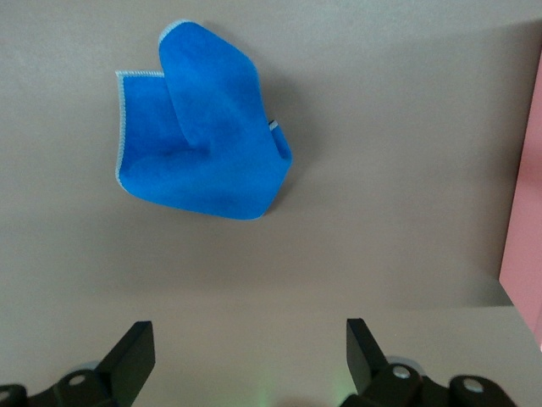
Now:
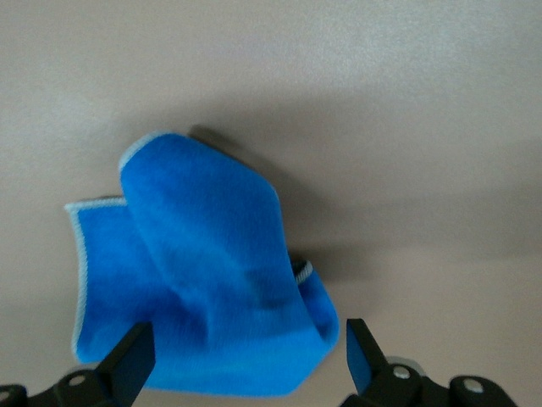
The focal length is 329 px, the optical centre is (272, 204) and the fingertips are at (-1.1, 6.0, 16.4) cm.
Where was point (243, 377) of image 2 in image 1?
[229, 196]
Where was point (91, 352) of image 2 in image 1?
[130, 175]
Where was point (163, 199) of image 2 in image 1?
[187, 61]
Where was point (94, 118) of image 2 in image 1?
[138, 10]
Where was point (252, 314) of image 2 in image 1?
[239, 133]
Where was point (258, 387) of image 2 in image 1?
[239, 207]
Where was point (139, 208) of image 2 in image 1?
[170, 67]
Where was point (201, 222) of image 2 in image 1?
[211, 76]
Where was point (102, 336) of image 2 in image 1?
[138, 165]
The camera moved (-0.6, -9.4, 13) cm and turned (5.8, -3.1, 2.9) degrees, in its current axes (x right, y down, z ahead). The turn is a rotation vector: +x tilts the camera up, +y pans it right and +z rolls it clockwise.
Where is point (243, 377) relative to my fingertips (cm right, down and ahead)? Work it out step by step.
Same point in image 1: (229, 196)
Lens distortion: small
Corrected for the turn = (229, 196) rotated by (-5.8, 3.1, -2.9) degrees = (247, 231)
Parallax in y = 231 - 377 = -146 px
Pixels from centre = 231 - 204 = 27 px
Depth = (focal length · move down - pixels from centre · move ahead) / parallax = (329 · (-9.4) - 27 · 13) / (-146) = (-3092.6 - 351) / (-146) = -3443.6 / (-146) = 23.6 cm
Right of the camera = (x - centre x) · depth / focal length = (243 - 272) · 23.6 / 329 = -2.1 cm
Down from the camera = (y - centre y) · depth / focal length = (377 - 204) · 23.6 / 329 = 12.4 cm
From the fingertips = (right, down, depth) - fingertips = (-2.1, 12.4, 23.6) - (-1.1, 6.0, 16.4) = (-1.0, 6.4, 7.2) cm
If I closed now, would that point be between the fingertips? no
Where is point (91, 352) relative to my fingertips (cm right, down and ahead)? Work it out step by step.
Same point in image 1: (130, 175)
Lens distortion: small
Corrected for the turn = (130, 175) rotated by (-5.8, 3.1, -2.9) degrees = (151, 215)
Parallax in y = 215 - 352 = -137 px
Pixels from centre = 215 - 204 = 11 px
Depth = (focal length · move down - pixels from centre · move ahead) / parallax = (329 · (-9.4) - 11 · 13) / (-137) = (-3092.6 - 143) / (-137) = -3235.6 / (-137) = 23.6 cm
Right of the camera ≈ -13.2 cm
Down from the camera ≈ 10.7 cm
From the fingertips = (right, down, depth) - fingertips = (-13.2, 10.7, 23.6) - (-1.1, 6.0, 16.4) = (-12.1, 4.7, 7.2) cm
If I closed now, would that point be between the fingertips? no
